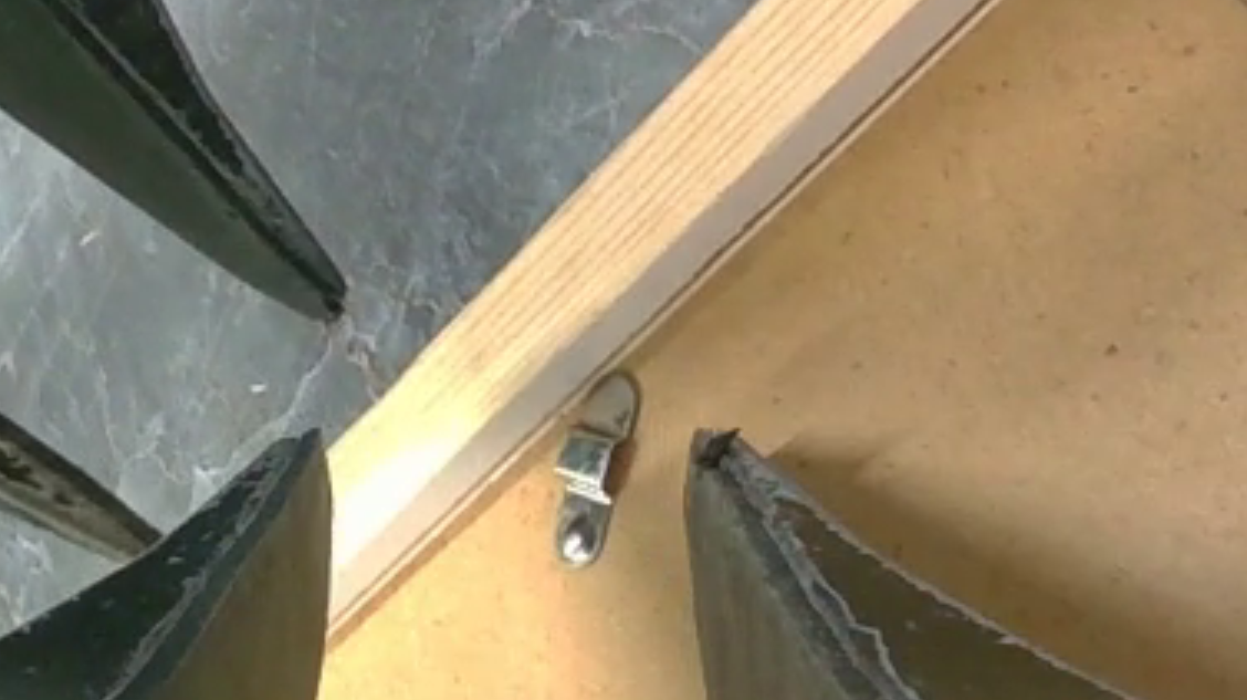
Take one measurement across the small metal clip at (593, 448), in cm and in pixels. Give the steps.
Actual size ≈ 2.3 cm
Endpoints: (564, 562), (613, 373)
Size in the image = √((613 − 564)² + (562 − 373)²) = 195 px
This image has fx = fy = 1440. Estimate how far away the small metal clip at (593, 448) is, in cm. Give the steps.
Distance from the camera = focal length × actual size ÷ size in the image = 1440 × 2.3 ÷ 195 = 17.0 cm
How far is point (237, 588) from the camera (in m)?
0.099
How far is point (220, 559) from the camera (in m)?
0.104
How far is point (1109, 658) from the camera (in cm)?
12.4
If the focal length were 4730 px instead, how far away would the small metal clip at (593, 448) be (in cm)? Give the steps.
Distance from the camera = focal length × actual size ÷ size in the image = 4730 × 2.3 ÷ 195 = 55.8 cm
